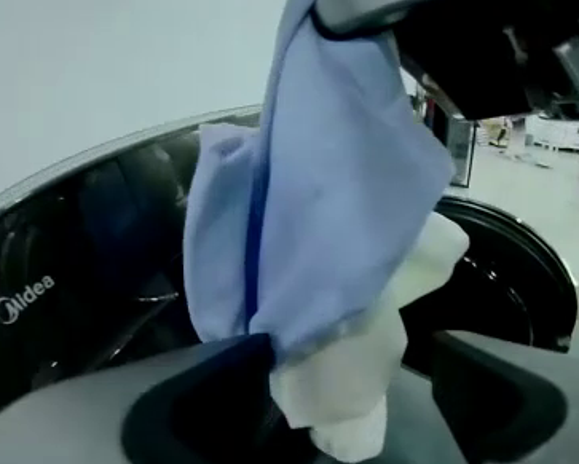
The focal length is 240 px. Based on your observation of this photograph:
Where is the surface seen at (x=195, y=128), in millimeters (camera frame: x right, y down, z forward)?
(-86, -90, 206)

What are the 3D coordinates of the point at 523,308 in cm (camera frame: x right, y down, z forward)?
(30.9, 11.3, 22.2)

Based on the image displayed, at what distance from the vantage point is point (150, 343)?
19.3cm

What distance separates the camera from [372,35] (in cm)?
7.3

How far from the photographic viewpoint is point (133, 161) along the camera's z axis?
0.167 metres

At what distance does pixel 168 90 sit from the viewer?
86.7 cm

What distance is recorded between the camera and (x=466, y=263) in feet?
0.881

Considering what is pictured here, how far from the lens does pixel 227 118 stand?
0.771 ft

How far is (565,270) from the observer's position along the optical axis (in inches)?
7.17

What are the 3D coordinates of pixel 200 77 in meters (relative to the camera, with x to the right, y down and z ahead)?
(-0.424, -0.667, 0.961)

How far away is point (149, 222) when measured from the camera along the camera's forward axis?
0.604 feet

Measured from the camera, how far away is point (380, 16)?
0.208 ft
